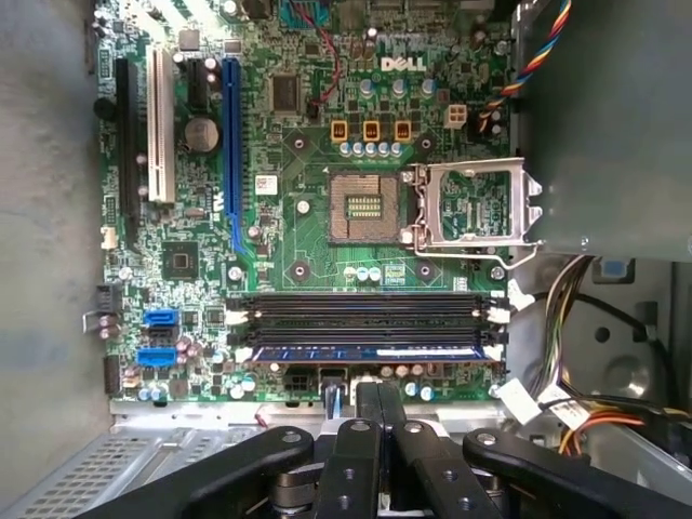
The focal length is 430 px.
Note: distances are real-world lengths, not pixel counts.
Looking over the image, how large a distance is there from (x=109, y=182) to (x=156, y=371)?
0.118 metres

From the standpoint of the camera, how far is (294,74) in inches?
9.85

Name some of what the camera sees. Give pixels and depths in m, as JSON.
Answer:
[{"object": "motherboard", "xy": [196, 261], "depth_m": 0.257}, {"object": "ram", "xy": [373, 353], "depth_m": 0.240}, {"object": "white latches", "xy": [494, 353], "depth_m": 0.239}, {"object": "open processor socket", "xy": [470, 211], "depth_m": 0.254}]

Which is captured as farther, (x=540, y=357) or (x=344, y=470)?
(x=540, y=357)

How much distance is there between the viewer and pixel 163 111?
0.784 ft

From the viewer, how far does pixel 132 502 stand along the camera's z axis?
3.14 inches

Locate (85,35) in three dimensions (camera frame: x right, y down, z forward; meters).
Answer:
(-0.153, -0.134, 0.247)

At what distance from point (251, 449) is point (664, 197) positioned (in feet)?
0.489

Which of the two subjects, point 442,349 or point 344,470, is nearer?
point 344,470

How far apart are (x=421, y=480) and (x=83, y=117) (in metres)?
0.265

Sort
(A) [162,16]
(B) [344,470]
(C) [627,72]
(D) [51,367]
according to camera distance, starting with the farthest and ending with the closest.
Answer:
1. (A) [162,16]
2. (D) [51,367]
3. (C) [627,72]
4. (B) [344,470]

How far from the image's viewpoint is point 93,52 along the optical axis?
25.1cm

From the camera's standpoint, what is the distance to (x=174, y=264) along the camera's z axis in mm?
257

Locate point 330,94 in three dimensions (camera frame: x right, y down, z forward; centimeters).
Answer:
(-1.0, -10.0, 25.1)

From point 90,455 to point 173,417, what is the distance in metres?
0.050

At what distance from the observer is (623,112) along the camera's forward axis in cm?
16.0

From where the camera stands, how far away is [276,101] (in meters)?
0.251

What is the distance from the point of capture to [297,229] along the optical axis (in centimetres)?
25.5
